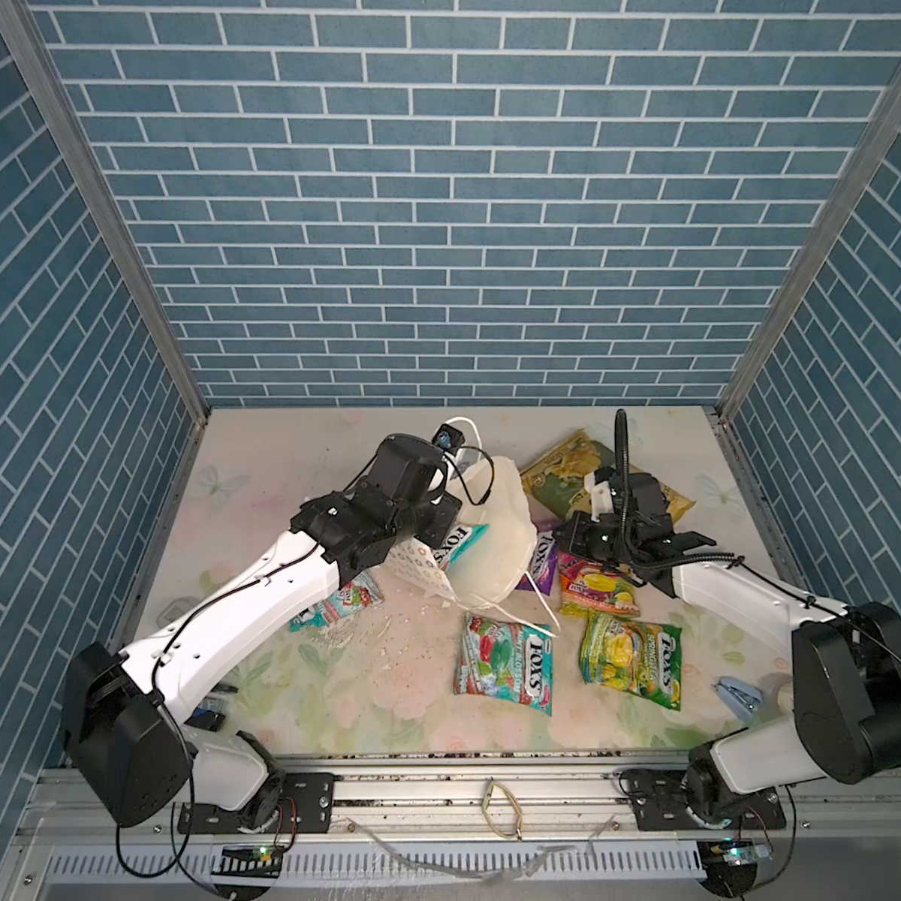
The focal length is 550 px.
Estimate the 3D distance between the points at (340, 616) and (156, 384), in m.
0.611
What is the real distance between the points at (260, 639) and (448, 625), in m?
0.485
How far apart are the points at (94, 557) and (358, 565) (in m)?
0.607
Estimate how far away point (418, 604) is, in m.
0.940
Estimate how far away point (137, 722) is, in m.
0.391
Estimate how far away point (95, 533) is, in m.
0.900
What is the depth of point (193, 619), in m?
0.454
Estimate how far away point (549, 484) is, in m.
1.033
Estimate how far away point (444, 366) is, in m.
1.168
